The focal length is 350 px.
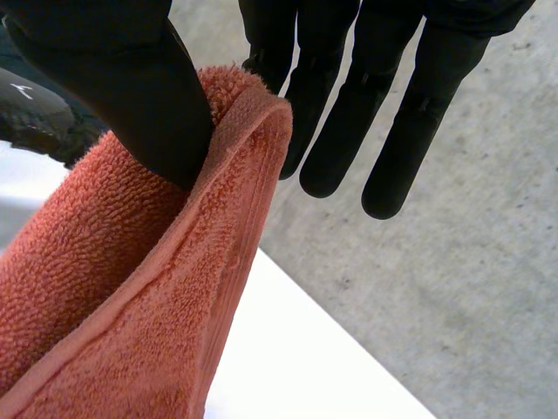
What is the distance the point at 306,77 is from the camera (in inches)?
5.01

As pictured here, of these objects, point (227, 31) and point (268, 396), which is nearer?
point (268, 396)

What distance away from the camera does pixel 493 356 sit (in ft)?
1.857

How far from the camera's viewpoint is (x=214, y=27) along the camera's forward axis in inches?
32.41

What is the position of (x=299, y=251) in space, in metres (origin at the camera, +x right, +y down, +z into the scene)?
(0.049, 0.093, 0.711)

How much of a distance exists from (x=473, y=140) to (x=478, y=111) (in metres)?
0.048

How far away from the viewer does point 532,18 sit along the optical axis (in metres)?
0.540

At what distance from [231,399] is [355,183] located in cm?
42.4

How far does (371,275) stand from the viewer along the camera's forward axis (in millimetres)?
650

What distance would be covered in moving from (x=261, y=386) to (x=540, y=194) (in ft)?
1.683

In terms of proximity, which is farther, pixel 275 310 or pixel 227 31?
pixel 227 31

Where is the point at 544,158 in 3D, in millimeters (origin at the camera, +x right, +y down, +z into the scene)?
(421, -76, 533)

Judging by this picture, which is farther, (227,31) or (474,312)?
(227,31)

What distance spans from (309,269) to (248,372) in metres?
0.284

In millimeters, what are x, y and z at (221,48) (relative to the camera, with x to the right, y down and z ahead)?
(-129, -377, 816)

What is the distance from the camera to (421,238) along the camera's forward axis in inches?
24.07

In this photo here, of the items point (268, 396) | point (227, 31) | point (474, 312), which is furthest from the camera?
point (227, 31)

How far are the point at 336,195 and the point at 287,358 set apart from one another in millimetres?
314

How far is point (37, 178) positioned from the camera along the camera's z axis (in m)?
0.491

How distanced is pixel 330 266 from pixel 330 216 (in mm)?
101

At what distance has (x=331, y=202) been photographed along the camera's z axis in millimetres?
680

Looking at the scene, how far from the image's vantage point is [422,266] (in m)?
0.612

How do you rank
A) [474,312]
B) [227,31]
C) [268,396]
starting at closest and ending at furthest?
[268,396]
[474,312]
[227,31]
